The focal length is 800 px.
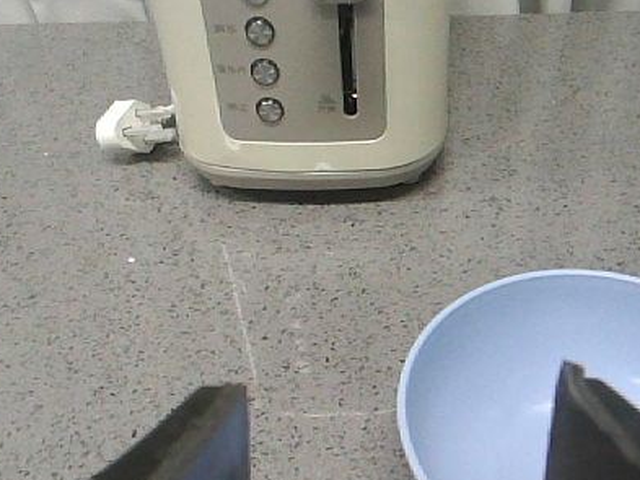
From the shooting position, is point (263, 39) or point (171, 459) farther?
point (263, 39)

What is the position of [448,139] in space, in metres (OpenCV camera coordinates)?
(0.079, -0.062, 0.486)

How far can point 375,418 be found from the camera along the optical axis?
0.326 meters

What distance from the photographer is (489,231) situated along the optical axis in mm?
414

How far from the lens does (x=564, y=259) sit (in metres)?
0.392

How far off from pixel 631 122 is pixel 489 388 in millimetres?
259

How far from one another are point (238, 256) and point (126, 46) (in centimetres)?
27.2

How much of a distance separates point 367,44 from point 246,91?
0.064 m

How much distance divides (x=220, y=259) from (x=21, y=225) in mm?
115

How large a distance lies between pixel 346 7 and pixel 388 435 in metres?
0.188

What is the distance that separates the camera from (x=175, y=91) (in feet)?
1.368

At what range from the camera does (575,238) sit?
0.404m

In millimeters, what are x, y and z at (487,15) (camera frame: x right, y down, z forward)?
(132, -177, 623)

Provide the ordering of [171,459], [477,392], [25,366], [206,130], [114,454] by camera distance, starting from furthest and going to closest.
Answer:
1. [206,130]
2. [25,366]
3. [114,454]
4. [477,392]
5. [171,459]

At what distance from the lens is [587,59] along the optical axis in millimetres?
555

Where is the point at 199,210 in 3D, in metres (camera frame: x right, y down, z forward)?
(-0.065, -0.016, 0.446)

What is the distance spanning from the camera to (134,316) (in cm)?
38.4

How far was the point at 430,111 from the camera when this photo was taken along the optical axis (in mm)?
412

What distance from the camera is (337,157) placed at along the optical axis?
41.4cm

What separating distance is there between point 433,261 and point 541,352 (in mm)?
99

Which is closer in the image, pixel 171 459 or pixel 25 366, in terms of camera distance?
pixel 171 459

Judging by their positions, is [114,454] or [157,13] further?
[157,13]

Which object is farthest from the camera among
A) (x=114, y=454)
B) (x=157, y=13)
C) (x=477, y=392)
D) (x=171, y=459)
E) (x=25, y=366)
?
(x=157, y=13)
